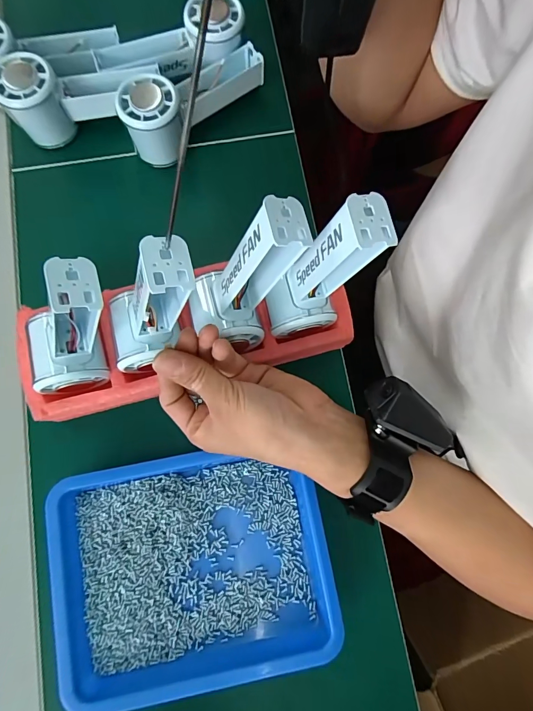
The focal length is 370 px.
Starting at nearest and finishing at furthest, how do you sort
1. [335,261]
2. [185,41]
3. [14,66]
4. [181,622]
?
[335,261]
[181,622]
[14,66]
[185,41]

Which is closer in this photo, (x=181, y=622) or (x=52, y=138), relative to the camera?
(x=181, y=622)

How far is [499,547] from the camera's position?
10.36 inches

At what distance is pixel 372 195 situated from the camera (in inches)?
8.29

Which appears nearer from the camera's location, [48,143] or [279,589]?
[279,589]

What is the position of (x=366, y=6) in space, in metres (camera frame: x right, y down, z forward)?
(0.042, -0.146, 0.158)

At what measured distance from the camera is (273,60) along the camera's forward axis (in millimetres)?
381

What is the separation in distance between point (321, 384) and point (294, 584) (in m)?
0.172

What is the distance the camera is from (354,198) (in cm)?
20.9

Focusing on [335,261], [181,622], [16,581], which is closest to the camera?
[335,261]

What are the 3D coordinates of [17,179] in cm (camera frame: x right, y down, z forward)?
(-26.0, -18.3, 39.0)

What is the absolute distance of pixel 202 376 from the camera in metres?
0.254

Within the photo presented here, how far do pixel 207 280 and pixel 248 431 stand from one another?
126 millimetres

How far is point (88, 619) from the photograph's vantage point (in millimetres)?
296

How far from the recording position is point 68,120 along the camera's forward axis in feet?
1.229

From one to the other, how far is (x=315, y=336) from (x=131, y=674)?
30.8cm

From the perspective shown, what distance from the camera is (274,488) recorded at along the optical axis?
328mm

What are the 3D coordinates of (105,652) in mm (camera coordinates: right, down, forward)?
(-128, 237, 292)

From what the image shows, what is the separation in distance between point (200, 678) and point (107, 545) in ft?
0.403

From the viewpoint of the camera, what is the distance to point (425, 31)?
0.242 m

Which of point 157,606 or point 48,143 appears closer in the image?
point 157,606

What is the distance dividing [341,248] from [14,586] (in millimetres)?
570

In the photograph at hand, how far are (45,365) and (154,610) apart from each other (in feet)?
0.708
